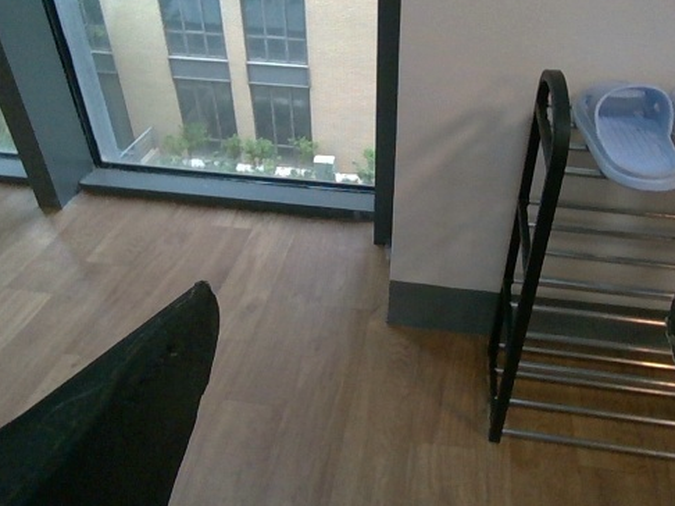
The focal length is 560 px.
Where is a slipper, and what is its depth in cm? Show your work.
Position in the image: (625, 118)
Opposite edges: (586, 144), (670, 131)
Size in pixels = √((670 − 586)² + (144 − 131)²) = 85 px
Physical size ≈ 9.3 cm
Distance from the camera = focal length × physical size ÷ size in pixels = 560 × 9.3 ÷ 85 = 61.3 cm
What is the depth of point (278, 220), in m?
1.306
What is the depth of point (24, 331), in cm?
102.0
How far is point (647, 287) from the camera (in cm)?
85.1
